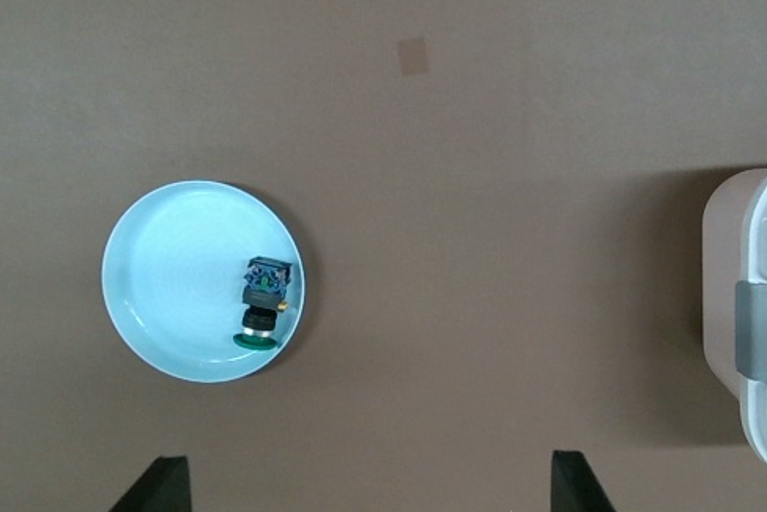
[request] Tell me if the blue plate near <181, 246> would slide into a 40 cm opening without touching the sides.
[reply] yes
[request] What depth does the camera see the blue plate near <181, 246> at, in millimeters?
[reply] 561
